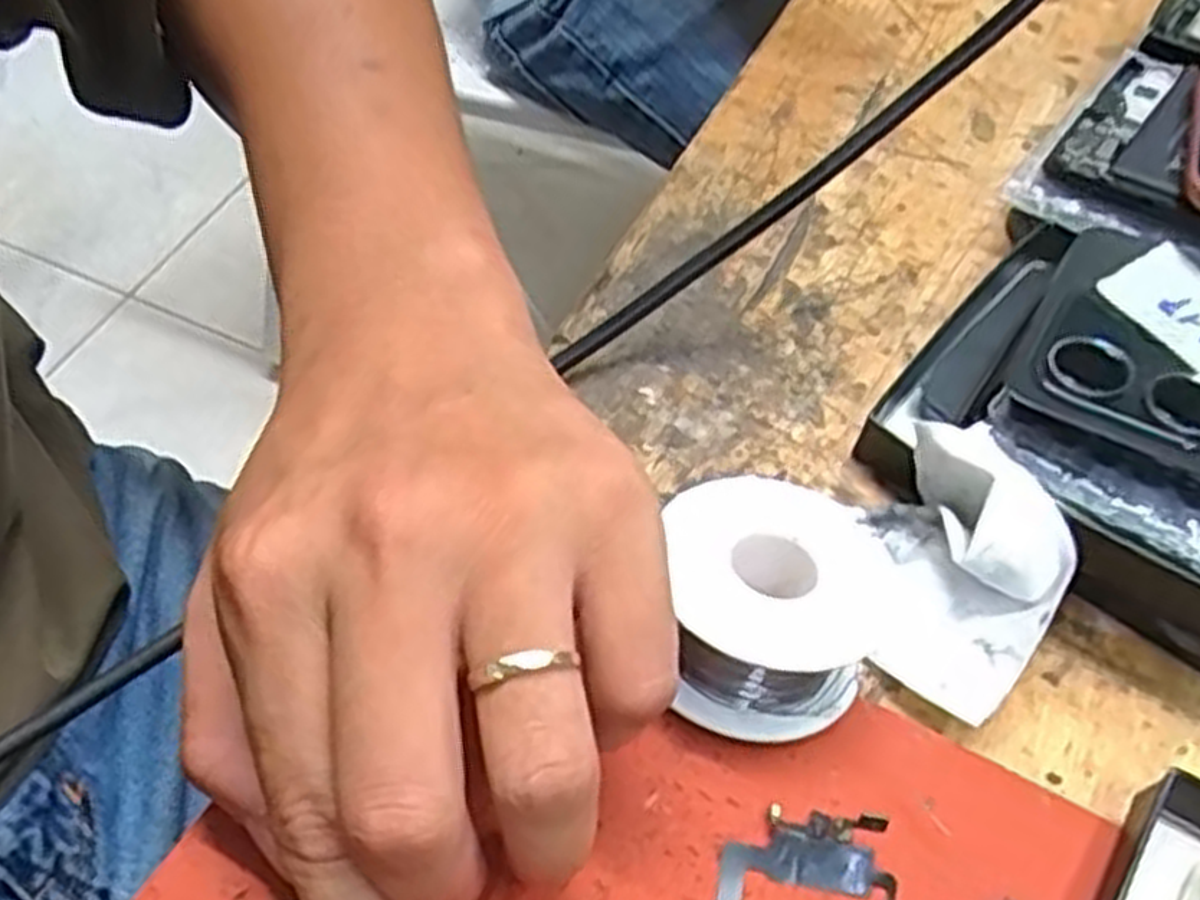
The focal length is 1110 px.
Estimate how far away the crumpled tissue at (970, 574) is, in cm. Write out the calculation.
Edges: (976, 423), (976, 728)
Physical size: about 7.1 cm
Size in the image = 728 - 423 = 305 px
Depth = focal length * physical size / size in the image = 1110 * 7.1 / 305 = 25.8 cm
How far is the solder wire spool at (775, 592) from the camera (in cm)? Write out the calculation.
Edges: (772, 478), (772, 744)
Physical size: about 6.0 cm
Size in the image = 744 - 478 = 266 px
Depth = focal length * physical size / size in the image = 1110 * 6.0 / 266 = 25.0 cm
